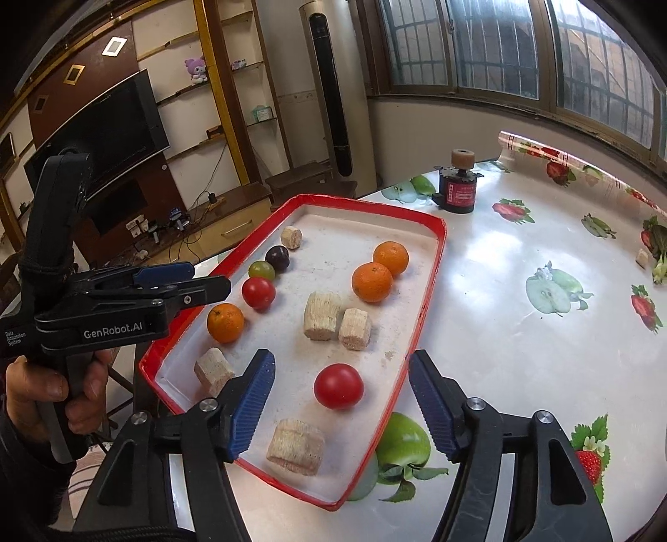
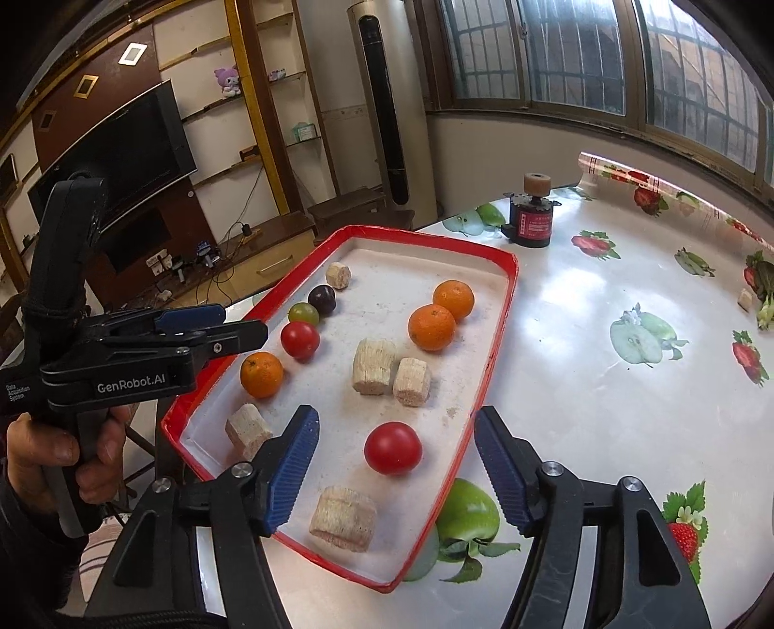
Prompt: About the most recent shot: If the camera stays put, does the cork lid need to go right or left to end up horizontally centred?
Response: left

